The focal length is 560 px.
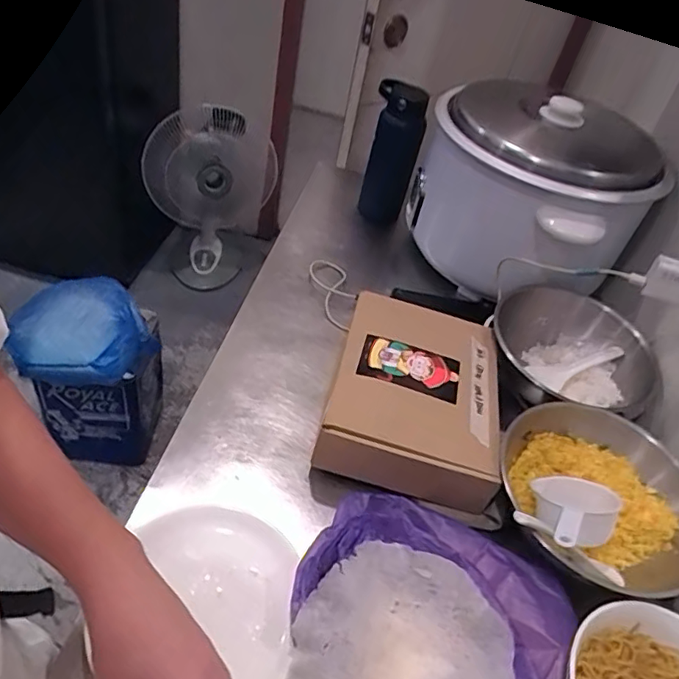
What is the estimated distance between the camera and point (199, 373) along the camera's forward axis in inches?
68.01

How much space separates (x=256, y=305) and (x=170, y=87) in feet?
4.202

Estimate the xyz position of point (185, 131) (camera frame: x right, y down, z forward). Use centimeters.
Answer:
(-51.1, -69.1, 185.6)

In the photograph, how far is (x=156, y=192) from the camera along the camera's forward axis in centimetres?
176.8

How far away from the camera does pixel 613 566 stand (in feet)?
2.073

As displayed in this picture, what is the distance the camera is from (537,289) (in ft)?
2.780

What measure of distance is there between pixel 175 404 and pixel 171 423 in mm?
56

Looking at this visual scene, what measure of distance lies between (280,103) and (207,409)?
4.797ft

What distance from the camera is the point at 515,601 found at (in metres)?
0.541

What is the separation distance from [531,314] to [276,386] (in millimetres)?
416

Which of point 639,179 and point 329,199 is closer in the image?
point 639,179

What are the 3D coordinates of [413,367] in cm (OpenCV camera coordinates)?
(9.2, 3.4, 69.6)

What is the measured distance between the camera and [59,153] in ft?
5.814

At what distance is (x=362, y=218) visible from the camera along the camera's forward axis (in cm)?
110.1

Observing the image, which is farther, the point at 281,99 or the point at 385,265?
the point at 281,99

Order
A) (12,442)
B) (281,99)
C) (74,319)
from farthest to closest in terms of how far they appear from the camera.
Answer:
(281,99), (74,319), (12,442)

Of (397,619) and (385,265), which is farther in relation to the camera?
(385,265)

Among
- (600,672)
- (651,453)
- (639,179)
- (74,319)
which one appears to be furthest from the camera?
(74,319)

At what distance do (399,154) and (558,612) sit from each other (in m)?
0.757

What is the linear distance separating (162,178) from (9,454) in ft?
5.152

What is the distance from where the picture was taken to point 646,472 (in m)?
0.657

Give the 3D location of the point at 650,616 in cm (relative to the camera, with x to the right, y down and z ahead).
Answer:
(30.1, 26.9, 54.1)

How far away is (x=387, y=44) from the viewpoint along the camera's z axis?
1194 mm
